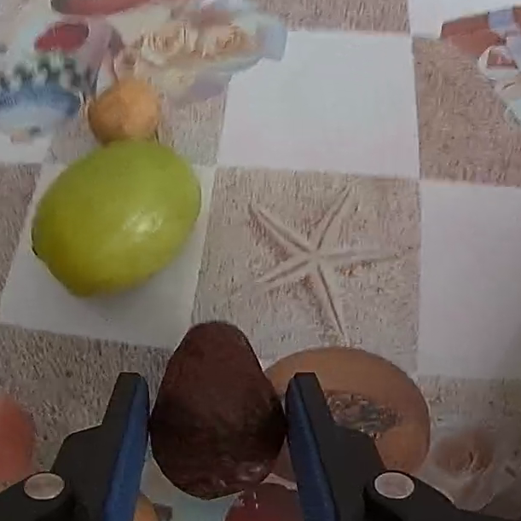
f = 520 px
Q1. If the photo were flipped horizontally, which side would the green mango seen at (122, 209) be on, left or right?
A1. right

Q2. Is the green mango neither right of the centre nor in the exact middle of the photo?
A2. yes

